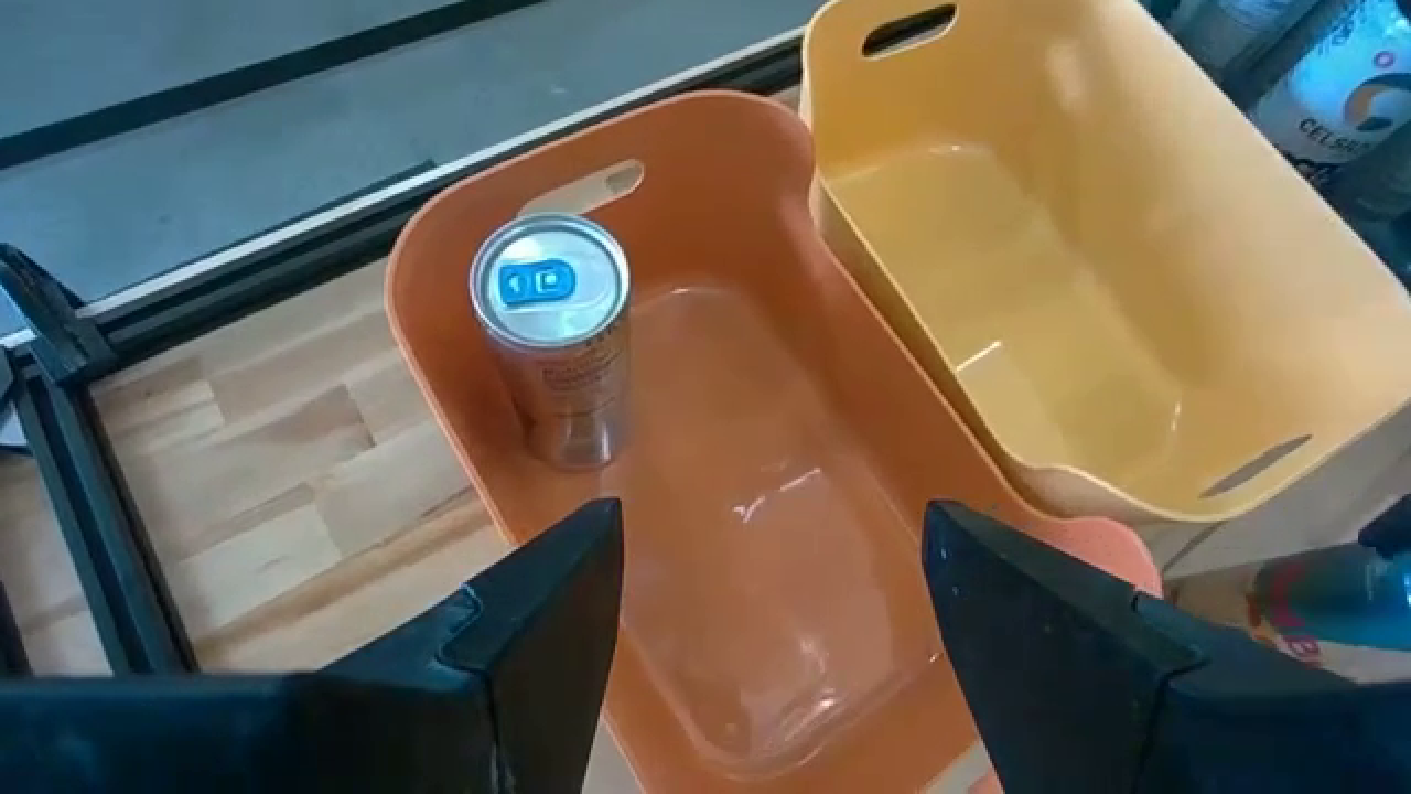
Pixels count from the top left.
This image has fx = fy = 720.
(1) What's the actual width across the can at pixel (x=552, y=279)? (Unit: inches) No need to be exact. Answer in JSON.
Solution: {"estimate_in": 2}
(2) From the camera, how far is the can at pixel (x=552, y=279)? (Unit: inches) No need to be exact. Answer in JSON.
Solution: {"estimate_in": 9}
